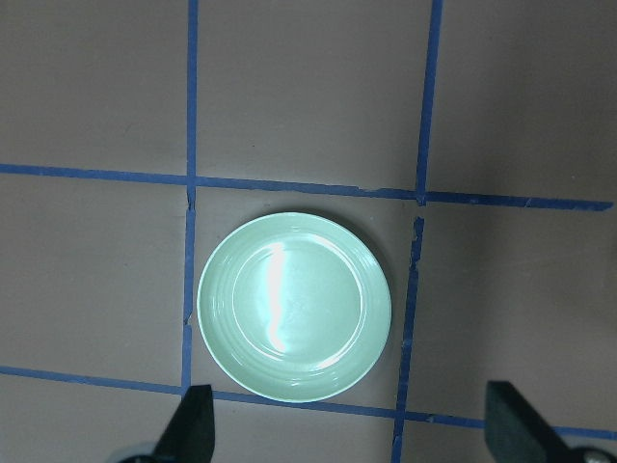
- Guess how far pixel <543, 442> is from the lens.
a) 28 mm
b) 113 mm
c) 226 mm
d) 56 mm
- b
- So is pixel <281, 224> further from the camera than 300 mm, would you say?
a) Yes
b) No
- a
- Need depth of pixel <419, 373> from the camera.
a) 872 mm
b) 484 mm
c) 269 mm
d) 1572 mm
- b
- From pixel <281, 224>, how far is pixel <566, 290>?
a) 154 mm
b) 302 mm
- b
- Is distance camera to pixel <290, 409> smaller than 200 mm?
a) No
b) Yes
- a
